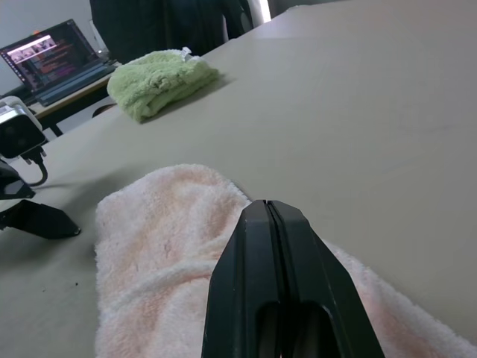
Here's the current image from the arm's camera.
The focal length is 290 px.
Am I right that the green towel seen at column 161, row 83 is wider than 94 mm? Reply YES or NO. YES
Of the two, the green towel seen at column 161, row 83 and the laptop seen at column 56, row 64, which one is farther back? The laptop
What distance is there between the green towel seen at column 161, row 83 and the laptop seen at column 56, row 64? 106 cm
